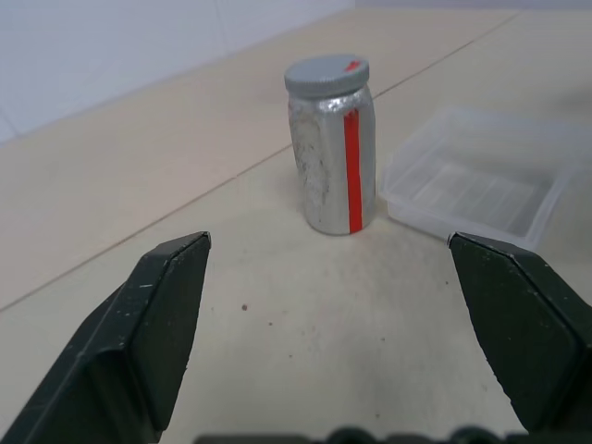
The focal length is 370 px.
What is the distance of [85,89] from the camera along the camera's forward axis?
53.2 centimetres

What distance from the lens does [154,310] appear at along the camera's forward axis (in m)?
0.066

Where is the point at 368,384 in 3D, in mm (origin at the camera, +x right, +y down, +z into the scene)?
(33, 74, 166)

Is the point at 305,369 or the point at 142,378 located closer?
the point at 142,378

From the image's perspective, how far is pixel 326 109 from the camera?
0.196m

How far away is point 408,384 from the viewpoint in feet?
0.535

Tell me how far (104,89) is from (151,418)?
1.965ft

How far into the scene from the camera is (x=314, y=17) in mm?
761

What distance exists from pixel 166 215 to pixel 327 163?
0.146m

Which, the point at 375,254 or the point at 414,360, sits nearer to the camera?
the point at 414,360

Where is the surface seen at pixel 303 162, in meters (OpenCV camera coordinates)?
(0.005, -0.038, 0.227)

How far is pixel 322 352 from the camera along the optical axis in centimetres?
18.2

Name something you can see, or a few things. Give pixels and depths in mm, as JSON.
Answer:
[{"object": "lid", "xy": [326, 74], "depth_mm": 194}, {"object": "jar", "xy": [333, 156], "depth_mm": 212}]

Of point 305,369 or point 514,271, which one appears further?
point 305,369

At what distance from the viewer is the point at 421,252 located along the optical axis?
0.225 metres

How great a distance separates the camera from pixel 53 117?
1.698 feet

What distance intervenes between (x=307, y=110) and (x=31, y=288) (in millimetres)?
221

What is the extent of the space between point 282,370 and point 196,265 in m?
0.106
